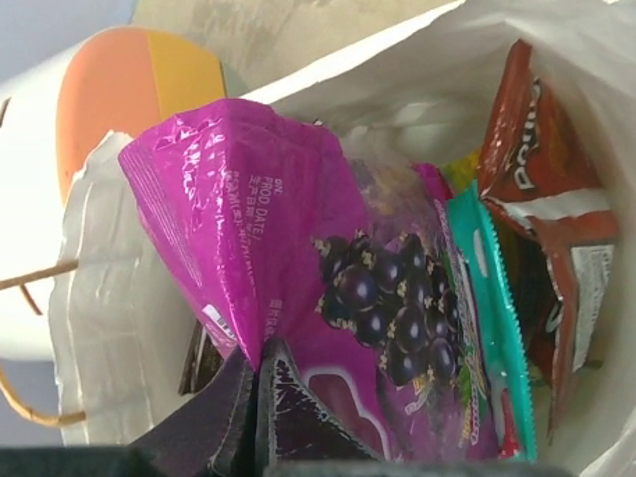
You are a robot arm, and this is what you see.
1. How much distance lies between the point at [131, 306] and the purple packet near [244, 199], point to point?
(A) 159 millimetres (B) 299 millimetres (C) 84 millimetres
(A)
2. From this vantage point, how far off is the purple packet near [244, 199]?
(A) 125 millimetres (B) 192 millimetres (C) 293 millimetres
(A)
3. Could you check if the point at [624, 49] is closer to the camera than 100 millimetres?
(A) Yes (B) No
(B)
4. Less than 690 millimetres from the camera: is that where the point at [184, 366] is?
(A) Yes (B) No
(A)
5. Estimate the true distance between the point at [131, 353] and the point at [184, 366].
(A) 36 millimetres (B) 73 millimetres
(A)
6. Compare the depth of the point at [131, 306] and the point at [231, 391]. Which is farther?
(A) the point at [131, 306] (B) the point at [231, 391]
(A)
